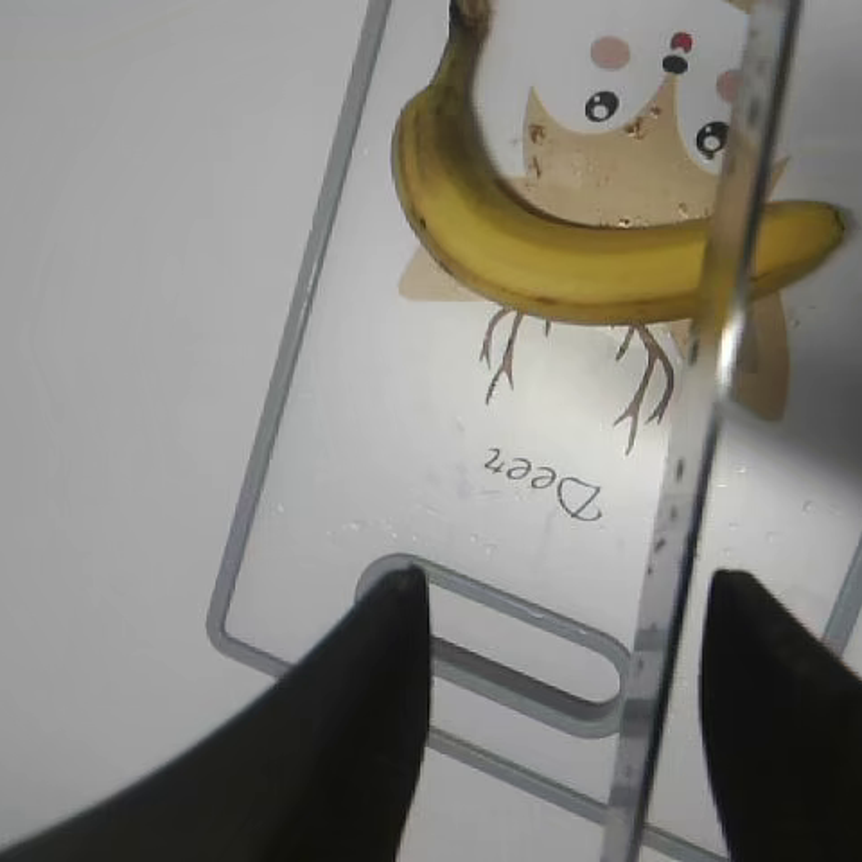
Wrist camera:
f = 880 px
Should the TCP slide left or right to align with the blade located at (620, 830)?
right

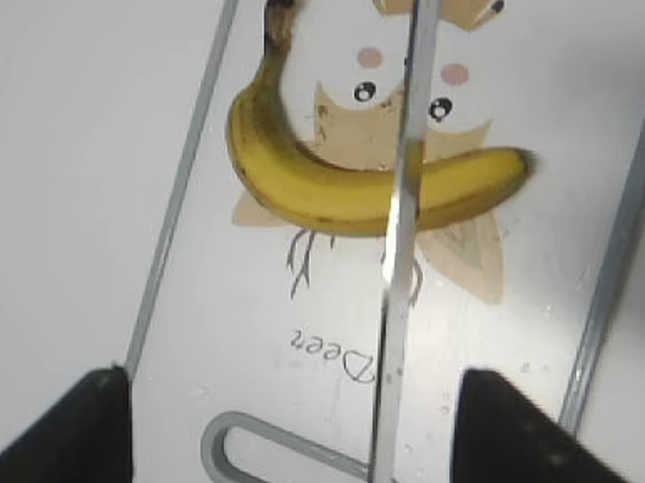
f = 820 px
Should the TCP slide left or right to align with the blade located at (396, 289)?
right

